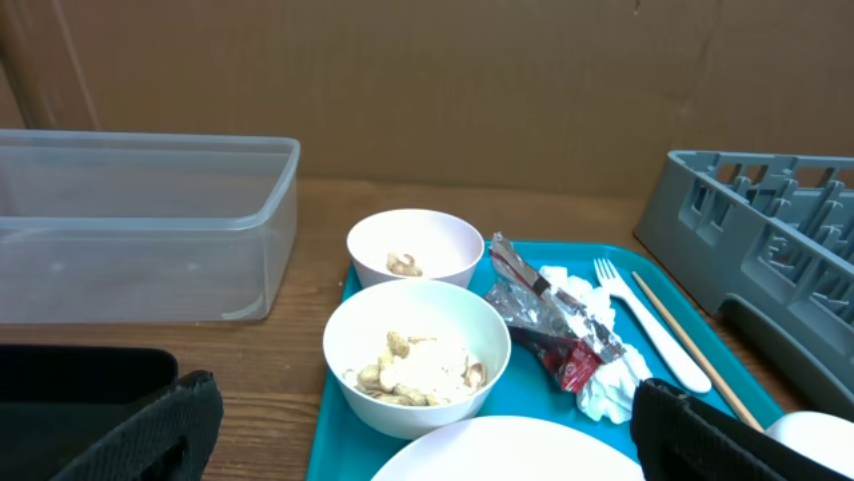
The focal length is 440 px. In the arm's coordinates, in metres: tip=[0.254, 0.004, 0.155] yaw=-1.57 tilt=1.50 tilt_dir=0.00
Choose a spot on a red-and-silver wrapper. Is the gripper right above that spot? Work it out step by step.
Red-and-silver wrapper: at (574, 345)
Going straight down, the gripper lands: below the image
Gap right in the image ≈ 0.104 m
Gap up in the image ≈ 0.144 m
Image right, in the arm's axes = (cos(yaw), sin(yaw)) = (cos(-1.57), sin(-1.57)) = (0.001, -1.000)
Image up, in the arm's axes = (-sin(yaw), cos(yaw)) = (1.000, 0.001)
Move = gap right · image right + gap up · image up = 0.104 · (0.001, -1.000) + 0.144 · (1.000, 0.001) = (0.144, -0.104) m
Target = tip + move = (0.254, 0.004) + (0.144, -0.104) = (0.398, -0.100) m
Distance to move = √(0.144² + (-0.104)²) = 0.178 m
Lined up (within 0.02 m)? 0.178 ≥ 0.02, so no
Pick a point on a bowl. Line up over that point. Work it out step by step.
Bowl: at (414, 306)
Going straight down, the gripper lands: below the image
Gap right in the image ≈ -0.001 m
Gap up in the image ≈ 0.193 m
Image right, in the arm's axes = (cos(yaw), sin(yaw)) = (cos(-1.57), sin(-1.57)) = (0.001, -1.000)
Image up, in the arm's axes = (-sin(yaw), cos(yaw)) = (1.000, 0.001)
Move = gap right · image right + gap up · image up = -0.001 · (0.001, -1.000) + 0.193 · (1.000, 0.001) = (0.193, 0.001) m
Target = tip + move = (0.254, 0.004) + (0.193, 0.001) = (0.447, 0.005) m
Distance to move = √(0.193² + 0.001²) = 0.193 m
Lined up to begin with (within 0.02 m)? 0.193 ≥ 0.02, so no
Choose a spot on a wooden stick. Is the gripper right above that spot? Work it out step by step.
Wooden stick: at (730, 398)
Going straight down, the gripper lands: below the image
Gap right in the image ≈ 0.225 m
Gap up in the image ≈ 0.141 m
Image right, in the arm's axes = (cos(yaw), sin(yaw)) = (cos(-1.57), sin(-1.57)) = (0.001, -1.000)
Image up, in the arm's axes = (-sin(yaw), cos(yaw)) = (1.000, 0.001)
Move = gap right · image right + gap up · image up = 0.225 · (0.001, -1.000) + 0.141 · (1.000, 0.001) = (0.141, -0.225) m
Target = tip + move = (0.254, 0.004) + (0.141, -0.225) = (0.395, -0.221) m
Distance to move = √(0.141² + (-0.225)²) = 0.266 m
Lined up (within 0.02 m)? 0.266 ≥ 0.02, so no
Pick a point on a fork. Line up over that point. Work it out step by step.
Fork: at (681, 362)
Going straight down, the gripper lands: below the image
Gap right in the image ≈ 0.203 m
Gap up in the image ≈ 0.171 m
Image right, in the arm's axes = (cos(yaw), sin(yaw)) = (cos(-1.57), sin(-1.57)) = (0.001, -1.000)
Image up, in the arm's axes = (-sin(yaw), cos(yaw)) = (1.000, 0.001)
Move = gap right · image right + gap up · image up = 0.203 · (0.001, -1.000) + 0.171 · (1.000, 0.001) = (0.171, -0.203) m
Target = tip + move = (0.254, 0.004) + (0.171, -0.203) = (0.425, -0.199) m
Distance to move = √(0.171² + (-0.203)²) = 0.265 m
Lined up to begin with (within 0.02 m)? 0.265 ≥ 0.02, so no
